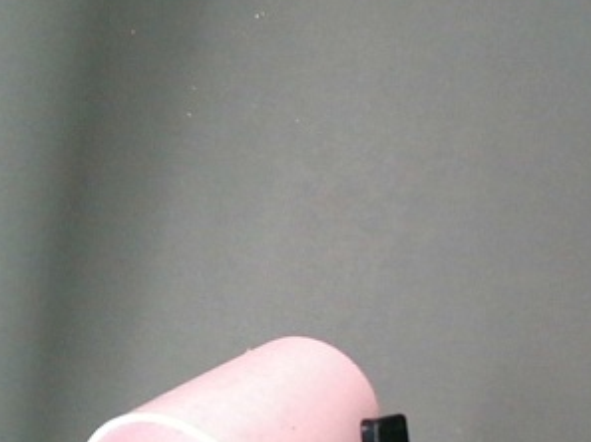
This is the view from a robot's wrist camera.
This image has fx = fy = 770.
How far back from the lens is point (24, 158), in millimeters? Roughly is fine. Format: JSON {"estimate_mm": 722}
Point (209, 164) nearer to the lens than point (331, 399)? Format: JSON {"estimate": false}
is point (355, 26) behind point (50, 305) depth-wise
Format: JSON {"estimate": false}
